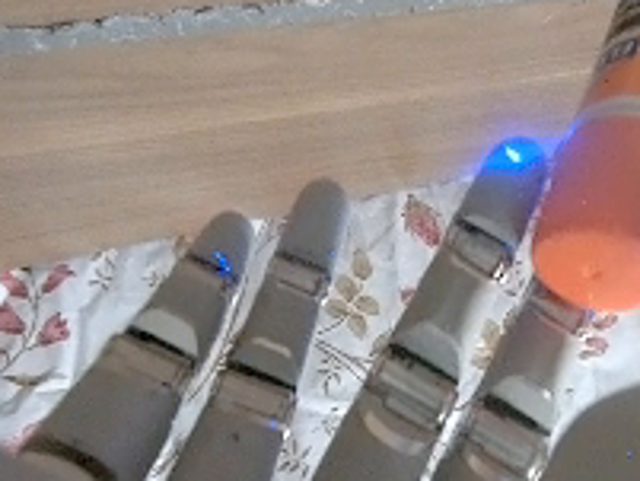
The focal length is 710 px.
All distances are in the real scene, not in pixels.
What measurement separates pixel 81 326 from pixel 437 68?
0.30 metres

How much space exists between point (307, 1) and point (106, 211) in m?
0.21

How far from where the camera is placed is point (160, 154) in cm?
42.6

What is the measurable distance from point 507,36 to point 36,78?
0.25m

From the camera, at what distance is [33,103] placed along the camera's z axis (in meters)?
0.34

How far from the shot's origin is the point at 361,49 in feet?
1.28

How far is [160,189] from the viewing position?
472mm

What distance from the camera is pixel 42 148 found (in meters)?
0.38

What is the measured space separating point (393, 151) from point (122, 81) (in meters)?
0.23

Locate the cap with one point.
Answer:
(619, 189)

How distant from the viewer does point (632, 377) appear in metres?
0.60

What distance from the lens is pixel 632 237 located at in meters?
0.12

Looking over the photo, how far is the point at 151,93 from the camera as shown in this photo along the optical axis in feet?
1.20

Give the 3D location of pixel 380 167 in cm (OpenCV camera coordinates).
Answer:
(4.8, -4.8, 56.0)

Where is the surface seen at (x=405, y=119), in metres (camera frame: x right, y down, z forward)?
(0.059, -0.071, 0.495)
